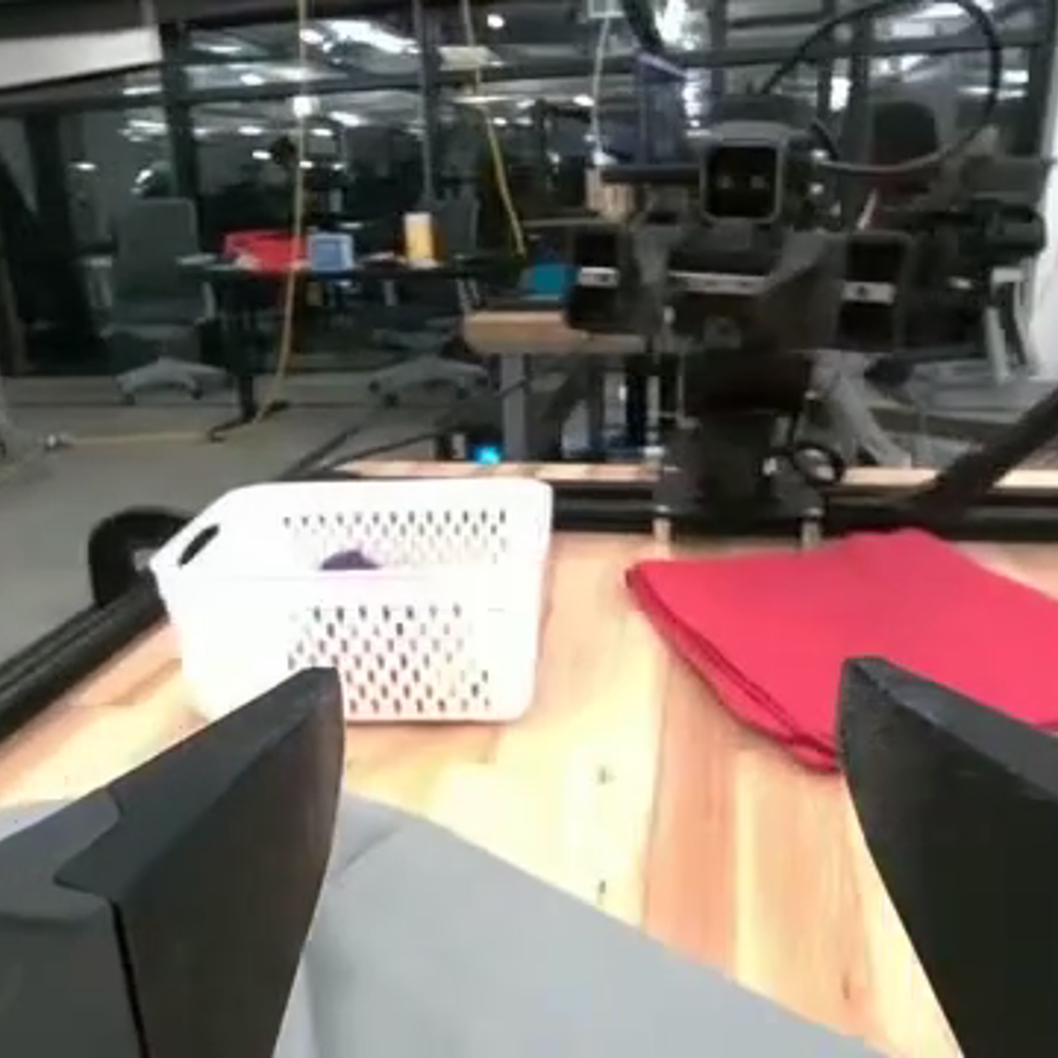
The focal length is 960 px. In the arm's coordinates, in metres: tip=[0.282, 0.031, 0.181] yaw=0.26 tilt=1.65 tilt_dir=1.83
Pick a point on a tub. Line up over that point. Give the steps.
Tub: pixel (371, 601)
Spot straight below the gripper: below the picture
Error right in the picture: about -0.073 m
Error up in the picture: about 0.318 m
Picture right, in the arm's axes = (cos(yaw), sin(yaw)) = (cos(0.26), sin(0.26)) = (0.966, 0.257)
Picture up, in the arm's axes = (-sin(yaw), cos(yaw)) = (-0.257, 0.966)
Move = error right * picture right + error up * picture up = -0.073 * (0.966, 0.257) + 0.318 * (-0.257, 0.966) = (-0.152, 0.288) m
Target = tip + move = (0.282, 0.031) + (-0.152, 0.288) = (0.130, 0.319) m
Length of the move = sqrt((-0.152)^2 + 0.288^2) = 0.326 m
Lined up already (within 0.02 m)? 0.326 >= 0.02, so no
